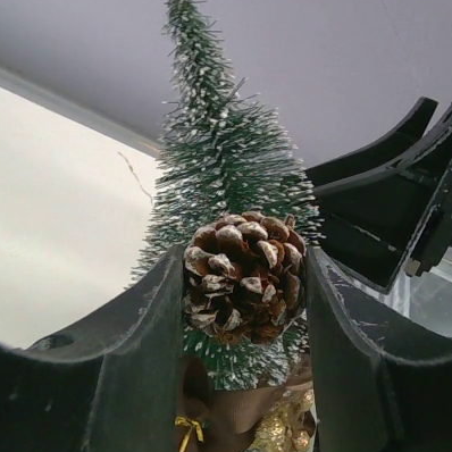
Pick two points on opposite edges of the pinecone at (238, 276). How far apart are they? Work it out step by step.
True span ≈ 3.4 cm
Edges: (186, 276), (300, 278)
Span in pixels = sqrt((300 - 186)^2 + (278 - 276)^2) = 114 px
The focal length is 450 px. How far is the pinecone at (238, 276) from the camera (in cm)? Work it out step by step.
Distance = focal length * true span / span in pixels = 450 * 3.4 / 114 = 13.4 cm
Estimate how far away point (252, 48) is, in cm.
58.1
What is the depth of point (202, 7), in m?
0.562
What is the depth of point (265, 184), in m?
0.188
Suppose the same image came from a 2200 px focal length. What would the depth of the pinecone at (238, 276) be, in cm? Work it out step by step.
Distance = focal length * true span / span in pixels = 2200 * 3.4 / 114 = 65.6 cm
